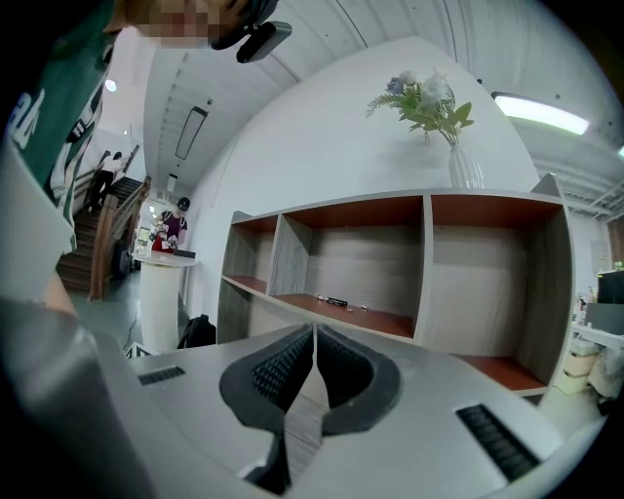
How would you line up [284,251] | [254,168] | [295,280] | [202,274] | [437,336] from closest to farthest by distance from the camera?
[437,336] → [284,251] → [295,280] → [254,168] → [202,274]

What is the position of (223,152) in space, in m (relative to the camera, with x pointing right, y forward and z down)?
(-1.337, 1.713, -1.449)

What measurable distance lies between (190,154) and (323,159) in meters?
3.149

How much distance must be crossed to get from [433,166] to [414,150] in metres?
0.073

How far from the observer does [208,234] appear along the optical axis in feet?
3.812

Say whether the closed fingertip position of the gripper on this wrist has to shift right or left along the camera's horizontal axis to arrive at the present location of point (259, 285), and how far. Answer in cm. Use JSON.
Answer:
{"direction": "left", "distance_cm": 17.1}

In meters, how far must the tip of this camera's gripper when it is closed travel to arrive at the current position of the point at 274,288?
0.258

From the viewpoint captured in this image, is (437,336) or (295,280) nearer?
(437,336)

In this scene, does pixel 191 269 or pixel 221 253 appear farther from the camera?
pixel 191 269

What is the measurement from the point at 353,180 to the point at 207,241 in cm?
131.2

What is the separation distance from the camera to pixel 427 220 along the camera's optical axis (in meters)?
0.174

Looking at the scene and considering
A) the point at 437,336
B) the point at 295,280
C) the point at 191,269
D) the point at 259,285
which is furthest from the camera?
the point at 191,269

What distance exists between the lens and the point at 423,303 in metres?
0.159

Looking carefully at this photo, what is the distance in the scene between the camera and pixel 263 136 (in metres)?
0.908

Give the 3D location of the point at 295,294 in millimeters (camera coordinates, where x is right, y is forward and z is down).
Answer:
(-52, 394, 122)

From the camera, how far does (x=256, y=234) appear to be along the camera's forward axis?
2.019 feet

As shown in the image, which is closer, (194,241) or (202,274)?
(202,274)

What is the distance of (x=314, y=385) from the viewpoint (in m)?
0.327

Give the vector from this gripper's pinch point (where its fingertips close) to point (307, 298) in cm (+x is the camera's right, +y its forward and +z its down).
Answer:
(-1.1, 26.0, 7.0)

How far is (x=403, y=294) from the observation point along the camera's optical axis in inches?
11.09

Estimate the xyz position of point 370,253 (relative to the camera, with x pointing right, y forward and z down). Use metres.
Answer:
(0.136, 0.342, 0.007)

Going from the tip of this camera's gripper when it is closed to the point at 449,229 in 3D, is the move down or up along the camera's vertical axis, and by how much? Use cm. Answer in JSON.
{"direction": "up", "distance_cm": 9.8}

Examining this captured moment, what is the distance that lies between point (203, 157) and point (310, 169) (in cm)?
298.0

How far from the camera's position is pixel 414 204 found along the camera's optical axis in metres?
0.211

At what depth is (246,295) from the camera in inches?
23.22

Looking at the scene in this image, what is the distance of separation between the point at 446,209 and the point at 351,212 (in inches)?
7.04

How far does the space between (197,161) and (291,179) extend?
309.5 cm
